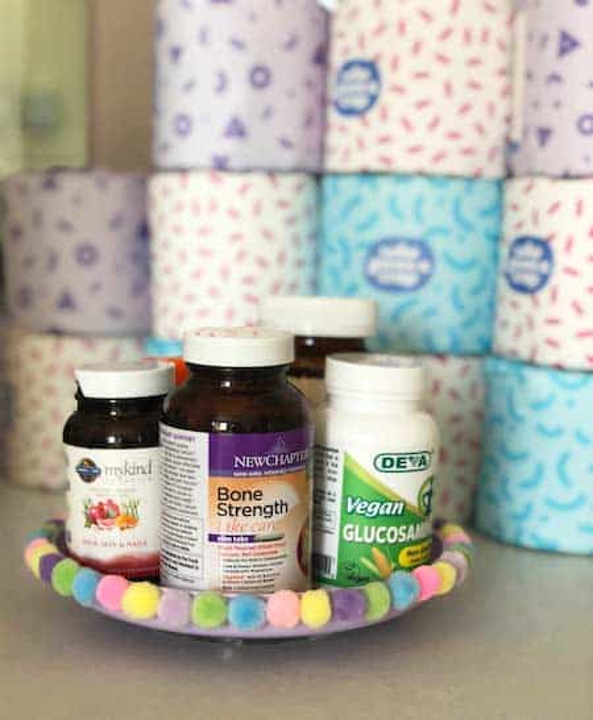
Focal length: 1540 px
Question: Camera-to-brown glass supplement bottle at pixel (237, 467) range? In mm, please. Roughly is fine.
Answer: 809

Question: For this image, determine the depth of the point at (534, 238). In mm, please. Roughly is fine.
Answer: 1035

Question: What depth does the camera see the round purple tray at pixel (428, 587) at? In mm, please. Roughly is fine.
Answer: 844

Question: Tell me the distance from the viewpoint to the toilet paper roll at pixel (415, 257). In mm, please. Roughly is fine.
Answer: 1078

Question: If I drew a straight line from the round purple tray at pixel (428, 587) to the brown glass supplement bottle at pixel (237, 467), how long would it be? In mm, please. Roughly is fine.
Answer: 128

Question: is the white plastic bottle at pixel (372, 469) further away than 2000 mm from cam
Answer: no

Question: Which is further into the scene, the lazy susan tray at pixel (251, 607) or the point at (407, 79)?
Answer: point at (407, 79)

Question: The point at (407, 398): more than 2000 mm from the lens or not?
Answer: no

